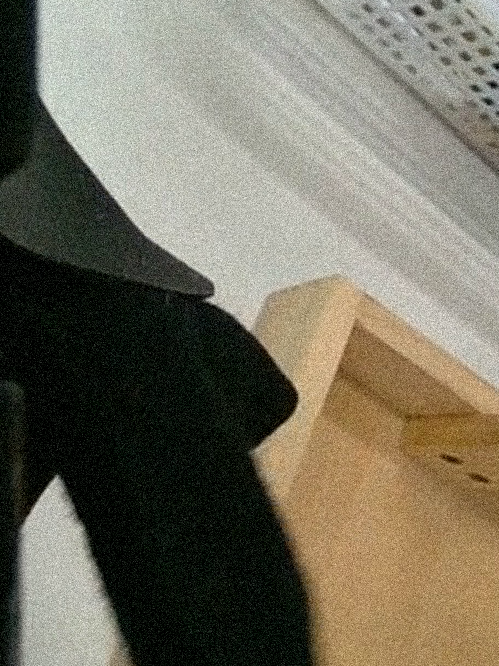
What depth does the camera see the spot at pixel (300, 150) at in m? approximately 0.405 m
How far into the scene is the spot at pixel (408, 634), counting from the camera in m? approximately 0.398 m
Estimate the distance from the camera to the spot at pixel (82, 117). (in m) approximately 0.346 m
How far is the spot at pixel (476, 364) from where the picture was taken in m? approximately 0.452 m
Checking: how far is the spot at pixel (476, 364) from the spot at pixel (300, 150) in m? approximately 0.149 m
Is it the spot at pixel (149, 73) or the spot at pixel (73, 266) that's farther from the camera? the spot at pixel (149, 73)
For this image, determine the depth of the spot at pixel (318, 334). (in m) approximately 0.333 m
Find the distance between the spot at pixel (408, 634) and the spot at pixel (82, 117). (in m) approximately 0.272 m
